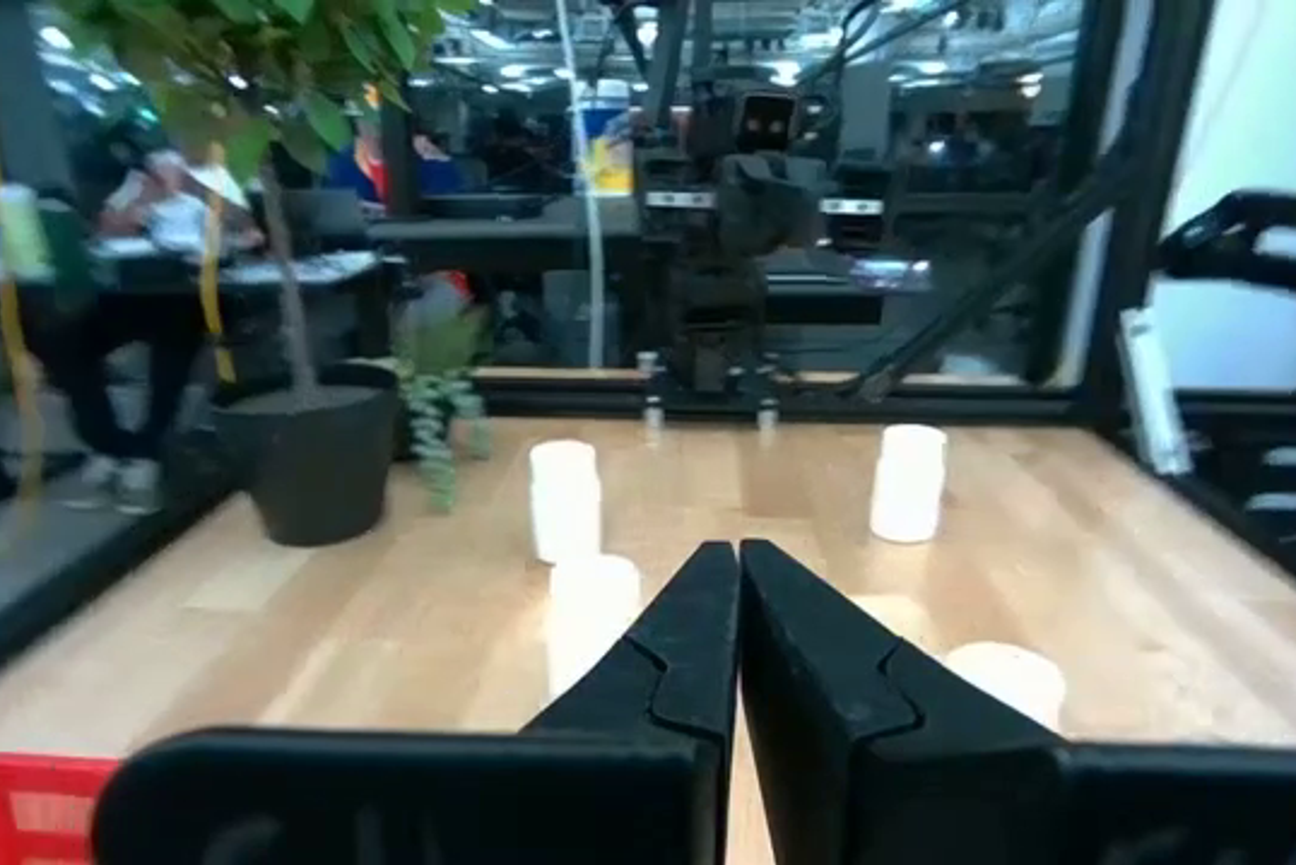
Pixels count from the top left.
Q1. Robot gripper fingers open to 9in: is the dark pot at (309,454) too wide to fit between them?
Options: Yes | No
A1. No

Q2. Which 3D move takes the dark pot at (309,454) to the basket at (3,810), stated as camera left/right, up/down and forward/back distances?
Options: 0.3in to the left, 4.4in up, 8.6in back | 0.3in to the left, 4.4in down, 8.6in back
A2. 0.3in to the left, 4.4in down, 8.6in back

